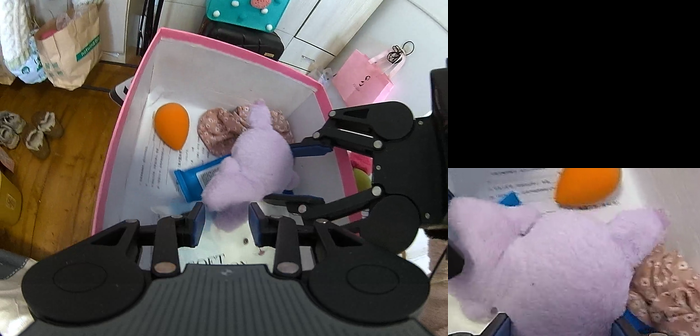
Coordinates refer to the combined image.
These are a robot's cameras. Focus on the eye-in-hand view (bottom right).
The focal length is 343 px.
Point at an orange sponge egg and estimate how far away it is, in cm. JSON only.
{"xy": [588, 175], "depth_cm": 23.6}
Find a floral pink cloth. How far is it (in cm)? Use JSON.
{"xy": [673, 298], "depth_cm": 20.3}
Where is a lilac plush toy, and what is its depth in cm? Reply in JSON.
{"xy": [563, 276], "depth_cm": 13.9}
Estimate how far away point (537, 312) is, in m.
0.141
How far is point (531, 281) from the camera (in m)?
0.144
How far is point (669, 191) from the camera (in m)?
0.231
